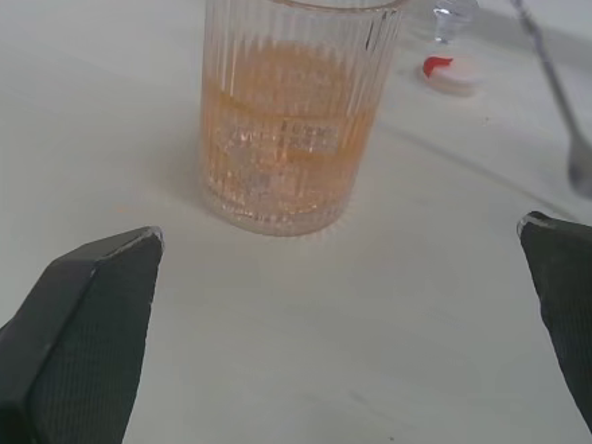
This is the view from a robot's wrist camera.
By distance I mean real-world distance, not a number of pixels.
1. Please compute the straight-line distance between point (x=400, y=125) and point (x=293, y=380).
Roughly 168 mm
2. Say whether point (x=293, y=380) is located less than 90 mm from the camera that shot this.
No
3. From the camera, how far is point (x=400, y=125)?
Roughly 287 mm
4. I want to know how far point (x=156, y=259) is from point (x=287, y=111).
Roughly 98 mm
5. How far from the camera would you say point (x=287, y=111) is?
Roughly 183 mm
6. Give the depth of point (x=392, y=252) relative to the camera.
Roughly 215 mm
7. Depth estimate for point (x=6, y=0), please.
Roughly 328 mm
